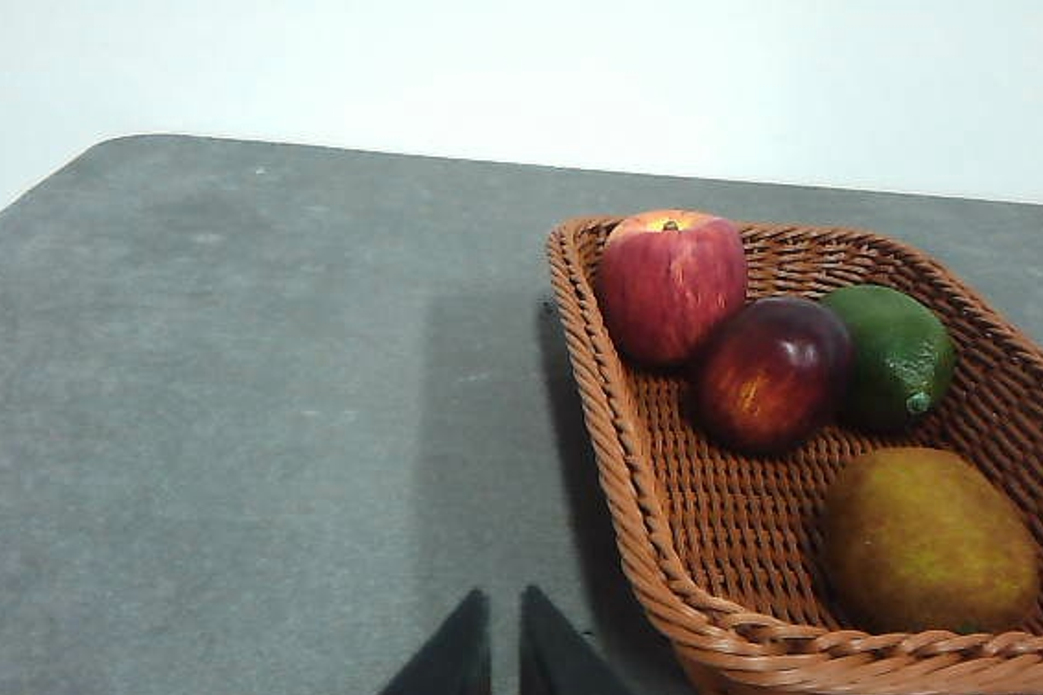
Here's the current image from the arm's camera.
> Find the distance between the apple at (671, 286) and the camera.
The depth at the apple at (671, 286) is 0.364 m.
> What's the depth to the basket at (642, 522)?
Judging by eye, the basket at (642, 522) is 0.227 m from the camera.
> what depth is the lime at (894, 351) at
The z-distance from the camera to the lime at (894, 351) is 0.343 m.
> How wide is the dark red fruit at (773, 369), so I know how far to open the claw?
Measured across, the dark red fruit at (773, 369) comes to 0.055 m.
> From this vantage point, how far off is the dark red fruit at (773, 369)?
Relative to the camera, the dark red fruit at (773, 369) sits at a depth of 0.321 m.
